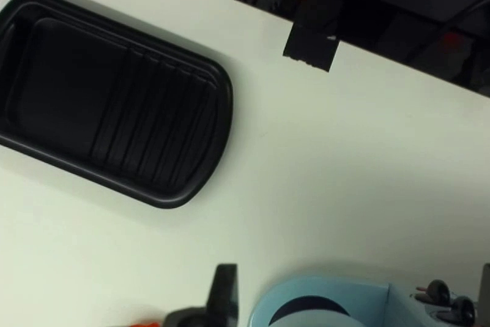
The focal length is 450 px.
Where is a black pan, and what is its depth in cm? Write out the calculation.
Position in the image: (103, 101)
Edge pixels: (72, 173), (130, 28)
Apparent size = √((130 - 72)² + (173 - 28)²) = 156 px
True size ≈ 15.8 cm
Distance from the camera = focal length × true size / apparent size = 450 × 15.8 / 156 = 45.6 cm
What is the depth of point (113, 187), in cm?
45.5
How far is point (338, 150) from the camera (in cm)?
46.6
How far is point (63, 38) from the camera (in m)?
0.47
